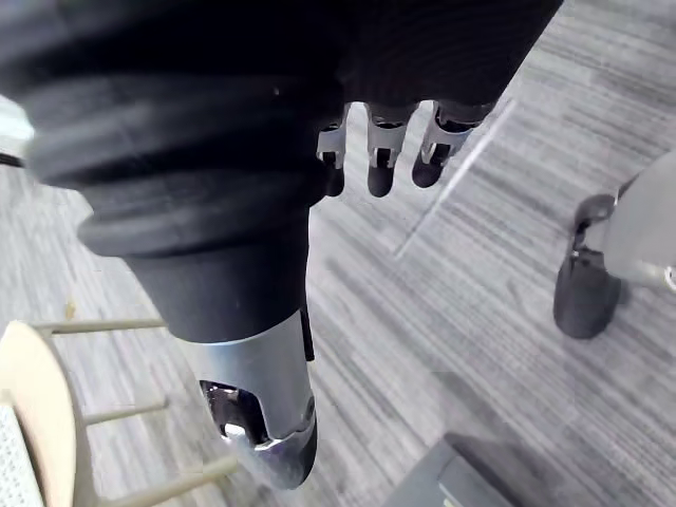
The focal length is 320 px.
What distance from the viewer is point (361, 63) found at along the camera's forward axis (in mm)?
68

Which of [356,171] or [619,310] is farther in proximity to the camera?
[356,171]

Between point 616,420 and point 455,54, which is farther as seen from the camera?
point 616,420

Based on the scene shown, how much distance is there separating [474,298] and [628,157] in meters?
0.285

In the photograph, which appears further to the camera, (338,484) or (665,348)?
(338,484)

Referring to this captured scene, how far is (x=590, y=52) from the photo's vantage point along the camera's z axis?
18.44 inches

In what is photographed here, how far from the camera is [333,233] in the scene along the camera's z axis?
708 millimetres

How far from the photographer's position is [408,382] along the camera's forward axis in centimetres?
58.6

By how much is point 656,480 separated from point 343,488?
493 millimetres

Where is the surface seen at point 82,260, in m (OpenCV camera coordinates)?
(-1.119, -0.020, 1.452)

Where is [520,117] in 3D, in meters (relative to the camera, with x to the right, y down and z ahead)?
(0.312, -0.239, 0.518)

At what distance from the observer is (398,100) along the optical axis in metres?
0.086

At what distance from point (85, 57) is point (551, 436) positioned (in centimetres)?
61.9

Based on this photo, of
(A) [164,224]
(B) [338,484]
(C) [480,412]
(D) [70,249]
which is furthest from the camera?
(D) [70,249]

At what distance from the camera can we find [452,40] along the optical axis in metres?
0.067

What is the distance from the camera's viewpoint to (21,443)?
453 millimetres

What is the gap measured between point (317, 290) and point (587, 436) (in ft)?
1.679

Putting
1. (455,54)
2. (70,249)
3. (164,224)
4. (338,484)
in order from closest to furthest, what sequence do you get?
(164,224)
(455,54)
(338,484)
(70,249)

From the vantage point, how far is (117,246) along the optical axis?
53mm

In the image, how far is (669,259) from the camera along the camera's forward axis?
0.675 feet

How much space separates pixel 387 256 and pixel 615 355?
1.212 feet

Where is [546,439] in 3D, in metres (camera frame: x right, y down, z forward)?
(0.321, 0.258, 0.465)

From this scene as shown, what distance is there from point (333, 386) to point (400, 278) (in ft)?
0.891
